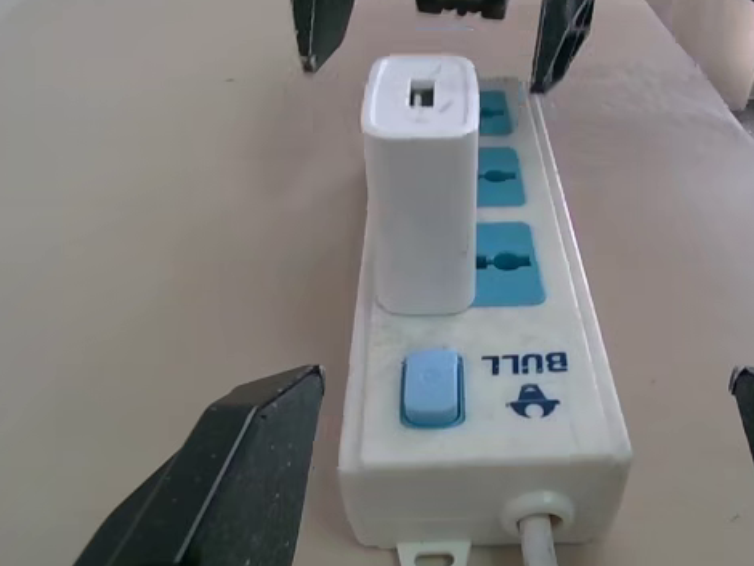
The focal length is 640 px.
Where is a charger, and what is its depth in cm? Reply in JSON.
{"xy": [422, 178], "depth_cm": 12.3}
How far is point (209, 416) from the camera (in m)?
0.077
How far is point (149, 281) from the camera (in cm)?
21.0
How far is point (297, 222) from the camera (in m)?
0.234
